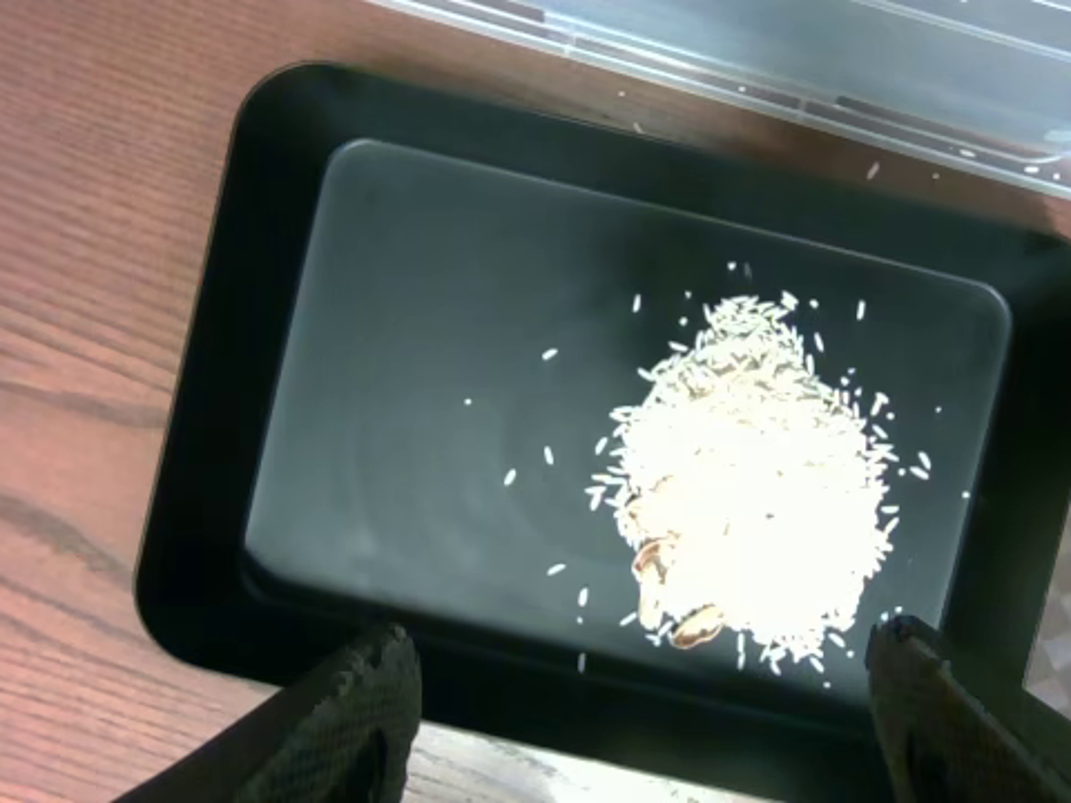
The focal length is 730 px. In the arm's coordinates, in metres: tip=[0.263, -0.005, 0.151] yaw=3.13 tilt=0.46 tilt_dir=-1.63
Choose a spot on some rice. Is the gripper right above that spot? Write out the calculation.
Rice: pixel (748, 469)
Spot straight below the gripper: (622, 501)
Gap right in the image ≈ 0.044 m
Gap up in the image ≈ 0.012 m
Image right, in the arm's axes = (cos(yaw), sin(yaw)) = (cos(3.13), sin(3.13)) = (-1.000, 0.012)
Image up, in the arm's axes = (-sin(yaw), cos(yaw)) = (-0.012, -1.000)
Move = gap right × image right + gap up × image up = 0.044 × (-1.000, 0.012) + 0.012 × (-0.012, -1.000) = (-0.044, -0.011) m
New position = tip + move = (0.263, -0.005) + (-0.044, -0.011) = (0.219, -0.016) m
Length of the move = √((-0.044)² + (-0.011)²) = 0.045 m
Lined up (within 0.02 m)? 0.045 ≥ 0.02, so no
